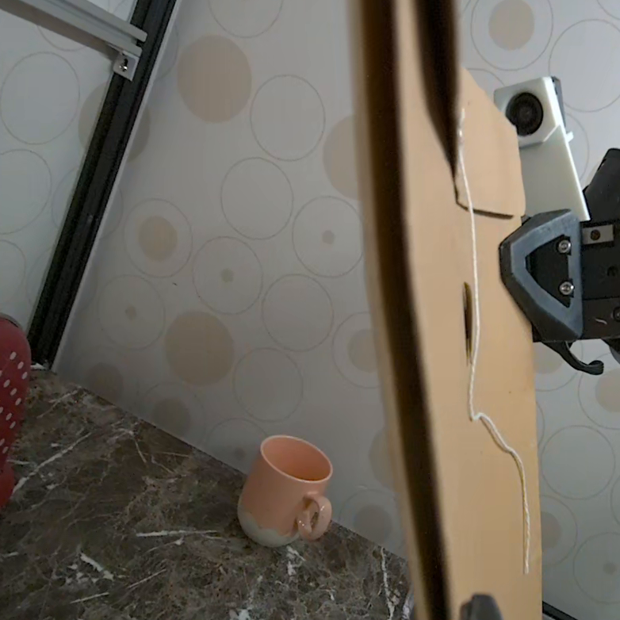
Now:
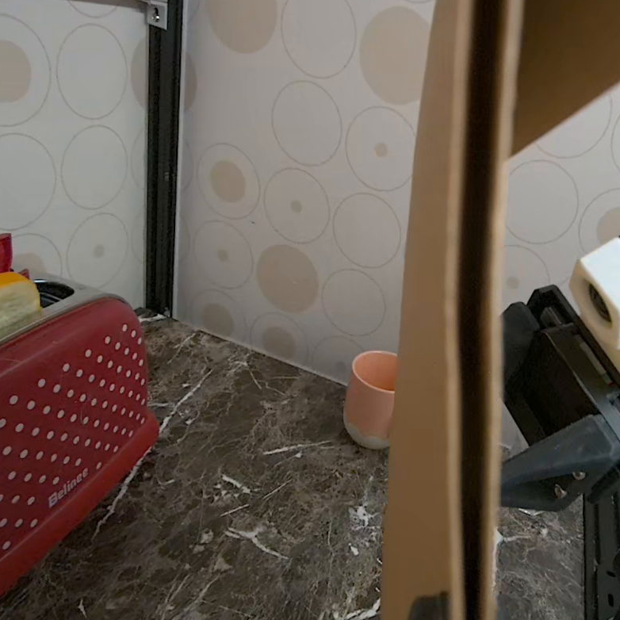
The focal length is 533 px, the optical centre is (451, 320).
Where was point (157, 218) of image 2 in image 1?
[65, 260]
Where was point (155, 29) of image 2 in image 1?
[119, 78]
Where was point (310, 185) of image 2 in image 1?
[247, 257]
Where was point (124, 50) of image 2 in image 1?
[80, 88]
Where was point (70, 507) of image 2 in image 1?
out of view
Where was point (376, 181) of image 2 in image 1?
[317, 266]
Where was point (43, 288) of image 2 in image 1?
out of view
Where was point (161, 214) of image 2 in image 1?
[71, 256]
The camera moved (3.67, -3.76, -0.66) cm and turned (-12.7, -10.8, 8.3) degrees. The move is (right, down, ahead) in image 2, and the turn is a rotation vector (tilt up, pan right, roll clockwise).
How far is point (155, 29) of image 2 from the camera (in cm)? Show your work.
Match in image 1: (119, 78)
Lens distortion: small, but non-square pixels can throw off triangulation
Estimated depth ≈ 71.1 cm
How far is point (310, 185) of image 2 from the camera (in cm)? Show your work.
Match in image 1: (247, 257)
Lens distortion: small, but non-square pixels can throw off triangulation
Estimated depth ≈ 77.1 cm
